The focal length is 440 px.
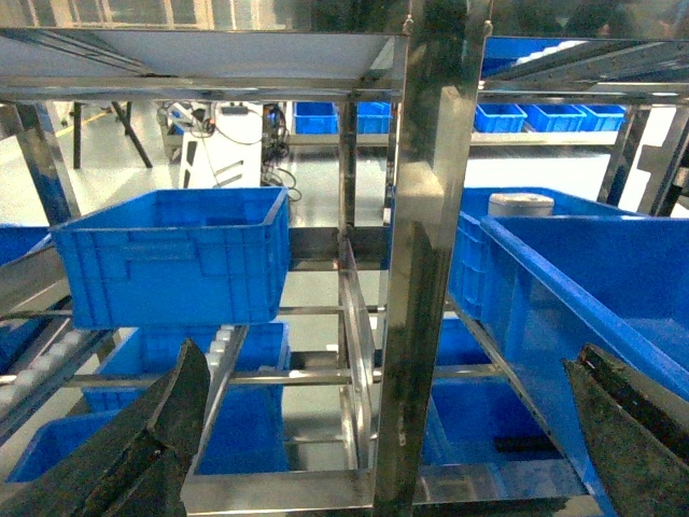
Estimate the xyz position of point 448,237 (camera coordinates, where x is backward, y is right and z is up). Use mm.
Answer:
(-257, 56, 19)

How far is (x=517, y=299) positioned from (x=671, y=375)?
26.4 centimetres

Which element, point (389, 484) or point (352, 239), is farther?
point (352, 239)

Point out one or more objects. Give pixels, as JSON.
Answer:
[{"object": "central steel post", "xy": [425, 260]}]

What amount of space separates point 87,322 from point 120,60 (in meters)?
0.465

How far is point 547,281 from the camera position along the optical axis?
0.431m

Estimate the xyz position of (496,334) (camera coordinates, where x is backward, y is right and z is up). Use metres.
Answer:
(-0.621, 0.204, -0.094)

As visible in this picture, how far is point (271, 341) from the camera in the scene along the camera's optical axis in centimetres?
122.2

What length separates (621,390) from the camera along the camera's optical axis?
0.083m

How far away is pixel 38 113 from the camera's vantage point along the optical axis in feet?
2.852

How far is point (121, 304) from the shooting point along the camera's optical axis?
2.166ft

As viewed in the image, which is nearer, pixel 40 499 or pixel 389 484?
pixel 40 499

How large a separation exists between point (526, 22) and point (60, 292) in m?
1.029

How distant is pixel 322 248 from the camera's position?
107.4 cm

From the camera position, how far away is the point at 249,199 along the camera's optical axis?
1.017 meters

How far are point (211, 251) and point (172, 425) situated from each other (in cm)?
58.8

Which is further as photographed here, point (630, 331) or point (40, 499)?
point (630, 331)

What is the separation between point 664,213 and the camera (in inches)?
39.61
